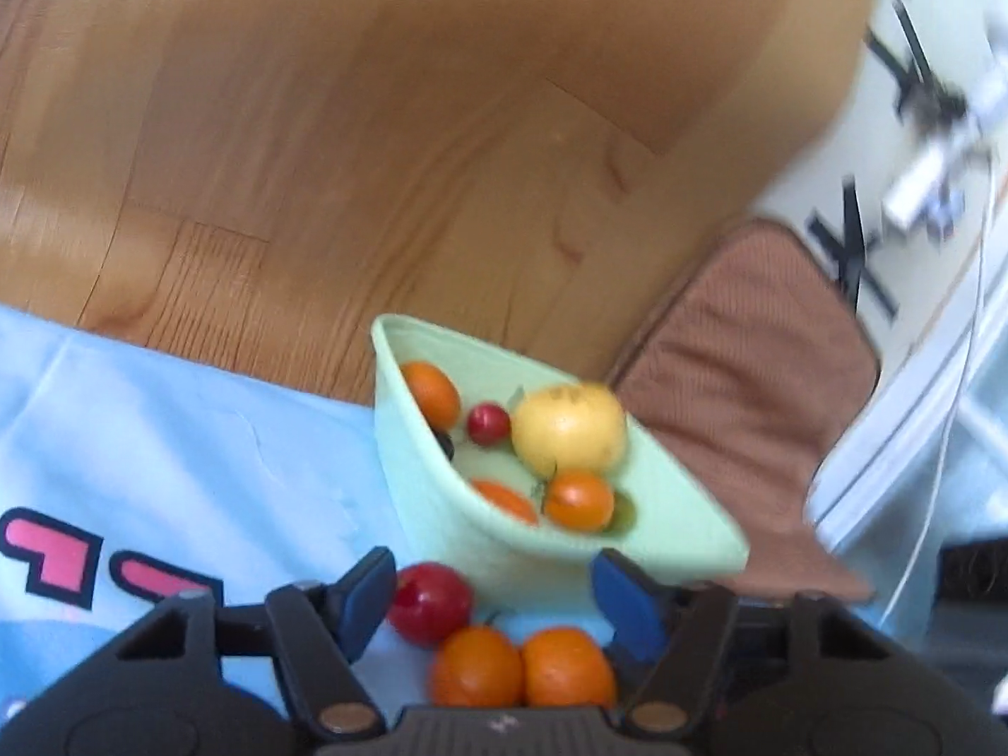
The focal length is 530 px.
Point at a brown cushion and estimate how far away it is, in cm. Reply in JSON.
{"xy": [751, 376], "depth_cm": 40.1}
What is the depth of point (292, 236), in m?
0.247
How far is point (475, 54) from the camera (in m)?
0.203
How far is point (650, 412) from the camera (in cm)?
38.8
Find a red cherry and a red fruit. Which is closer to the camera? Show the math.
Red cherry: pixel (488, 420), depth ≈ 28.4 cm
Red fruit: pixel (430, 603), depth ≈ 15.7 cm
Comparison: 15.7 < 28.4
Answer: red fruit
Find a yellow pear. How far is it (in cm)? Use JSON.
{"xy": [569, 427], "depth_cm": 27.3}
